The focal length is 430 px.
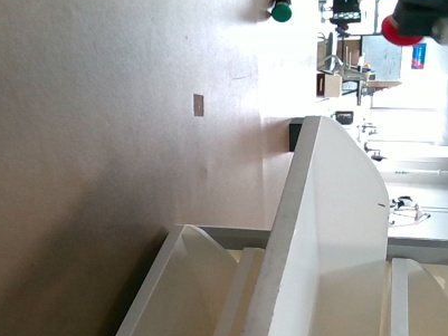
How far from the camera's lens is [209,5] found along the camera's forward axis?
20.40 inches

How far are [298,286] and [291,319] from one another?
0.086 ft

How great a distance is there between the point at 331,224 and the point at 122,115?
18.1 centimetres

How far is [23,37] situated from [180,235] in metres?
0.213

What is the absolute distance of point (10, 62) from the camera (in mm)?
240

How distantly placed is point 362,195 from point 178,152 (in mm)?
197

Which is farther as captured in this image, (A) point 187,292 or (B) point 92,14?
(A) point 187,292

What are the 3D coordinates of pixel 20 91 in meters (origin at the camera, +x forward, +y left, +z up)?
(0.246, 0.111, 0.041)

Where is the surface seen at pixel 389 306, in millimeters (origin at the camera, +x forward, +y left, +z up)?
(332, -133, -111)

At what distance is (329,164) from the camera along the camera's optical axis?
0.937 ft

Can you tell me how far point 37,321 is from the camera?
0.255 meters

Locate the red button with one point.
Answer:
(398, 36)

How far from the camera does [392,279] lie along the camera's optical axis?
342mm

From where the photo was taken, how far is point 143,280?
0.379m

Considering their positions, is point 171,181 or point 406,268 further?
point 171,181

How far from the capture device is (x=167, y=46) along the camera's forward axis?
0.415 m

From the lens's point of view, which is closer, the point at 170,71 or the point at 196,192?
the point at 170,71

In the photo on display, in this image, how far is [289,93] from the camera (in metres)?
1.041
